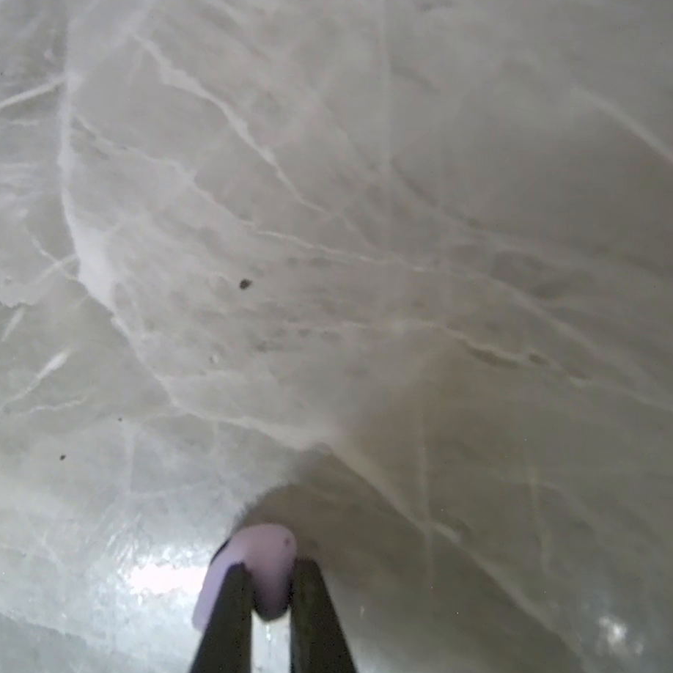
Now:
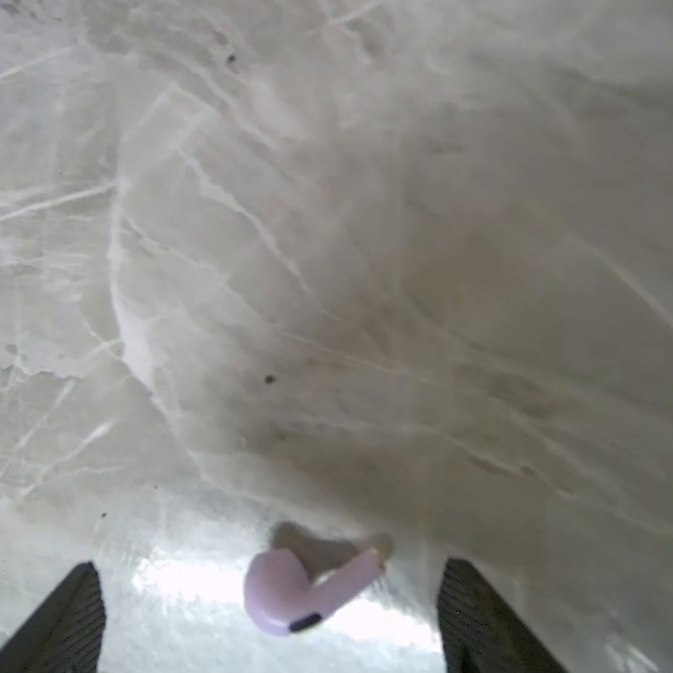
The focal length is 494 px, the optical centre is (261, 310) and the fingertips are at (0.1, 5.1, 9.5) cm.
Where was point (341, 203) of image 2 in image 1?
[319, 77]
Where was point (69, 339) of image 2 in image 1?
[17, 261]
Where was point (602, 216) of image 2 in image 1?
[612, 64]
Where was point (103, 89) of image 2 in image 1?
out of view
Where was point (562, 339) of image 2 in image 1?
[570, 207]
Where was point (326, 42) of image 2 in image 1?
out of view
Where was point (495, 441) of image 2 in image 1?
[499, 329]
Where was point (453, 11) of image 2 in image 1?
out of view
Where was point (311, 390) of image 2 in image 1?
[292, 292]
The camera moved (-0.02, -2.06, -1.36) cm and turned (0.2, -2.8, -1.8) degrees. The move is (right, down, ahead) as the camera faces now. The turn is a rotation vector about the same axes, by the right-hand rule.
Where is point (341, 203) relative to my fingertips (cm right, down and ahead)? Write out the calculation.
Same point in image 1: (319, 77)
Lens distortion: small
Without the rotation = (319, 77) rotated by (-0.2, 2.8, 1.8) degrees = (351, 80)
Shift in y = 80 - 203 = -123 px
Pixels from centre = 80 - 310 = -230 px
Depth = (focal length · move down - pixels from centre · move ahead) / shift = (494 · (-2.06) - (-230) · (-1.36)) / (-123) = (-1017.64 - 312.8) / (-123) = -1330.44 / (-123) = 10.8 cm
Right of the camera = (x - centre x) · depth / focal length = (341 - 261) · 10.8 / 494 = 1.7 cm
Down from the camera = (y - centre y) · depth / focal length = (203 - 310) · 10.8 / 494 = -2.3 cm
Offset = (right, down, depth) - fingertips = (1.7, -2.3, 10.8) - (0.1, 5.1, 9.5) = (1.6, -7.4, 1.3) cm
Between the fingers? no
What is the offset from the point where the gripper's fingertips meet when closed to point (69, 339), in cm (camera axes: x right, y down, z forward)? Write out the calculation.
Same point in image 1: (17, 261)
Lens distortion: small
Without the rotation = (17, 261) rotated by (-0.2, 2.8, 1.8) degrees = (48, 257)
Shift in y = 257 - 339 = -82 px
Pixels from centre = 257 - 310 = -53 px
Depth = (focal length · move down - pixels from centre · move ahead) / shift = (494 · (-2.06) - (-53) · (-1.36)) / (-82) = (-1017.64 - 72.08) / (-82) = -1089.72 / (-82) = 13.3 cm
Right of the camera = (x - centre x) · depth / focal length = (69 - 261) · 13.3 / 494 = -5.2 cm
Down from the camera = (y - centre y) · depth / focal length = (339 - 310) · 13.3 / 494 = 0.8 cm
Offset = (right, down, depth) - fingertips = (-5.2, 0.8, 13.3) - (0.1, 5.1, 9.5) = (-5.3, -4.3, 3.8) cm
Between the fingers? no
